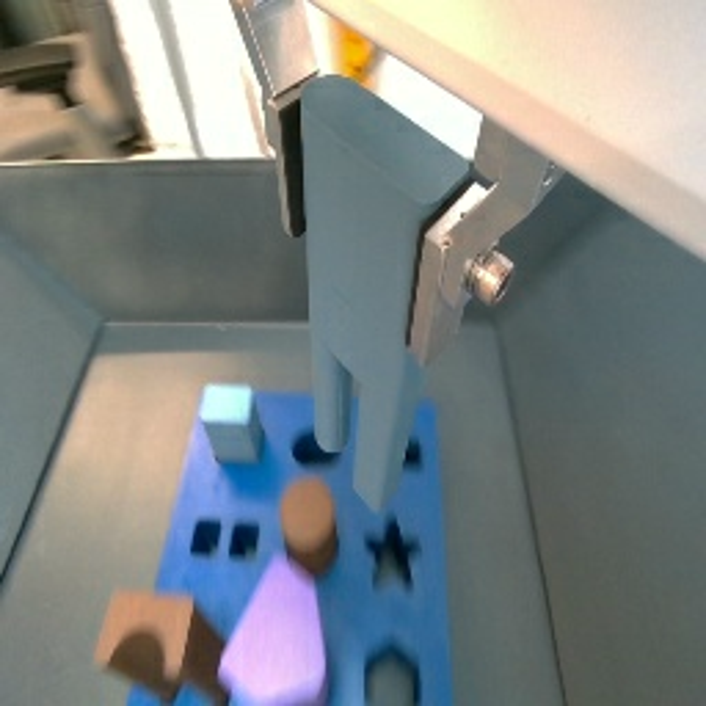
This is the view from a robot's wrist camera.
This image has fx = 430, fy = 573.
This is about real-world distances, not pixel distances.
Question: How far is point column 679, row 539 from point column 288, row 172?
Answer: ~34.2 centimetres

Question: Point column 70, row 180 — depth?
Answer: ~45.0 centimetres

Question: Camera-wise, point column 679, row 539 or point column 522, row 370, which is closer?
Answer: Point column 679, row 539

